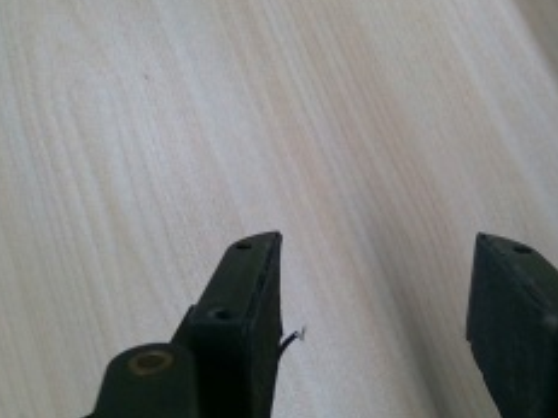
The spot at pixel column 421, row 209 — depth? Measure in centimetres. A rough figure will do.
Its depth is about 15 cm.
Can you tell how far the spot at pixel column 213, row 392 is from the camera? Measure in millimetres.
The depth is 74 mm.
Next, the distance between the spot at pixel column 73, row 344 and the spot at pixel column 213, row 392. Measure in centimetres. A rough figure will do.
Straight line: 11 cm.
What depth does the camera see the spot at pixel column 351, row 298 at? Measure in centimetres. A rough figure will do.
It's about 15 cm away.
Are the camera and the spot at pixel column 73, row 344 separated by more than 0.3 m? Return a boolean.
false
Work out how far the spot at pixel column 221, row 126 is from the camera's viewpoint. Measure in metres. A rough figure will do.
Roughly 0.17 m.
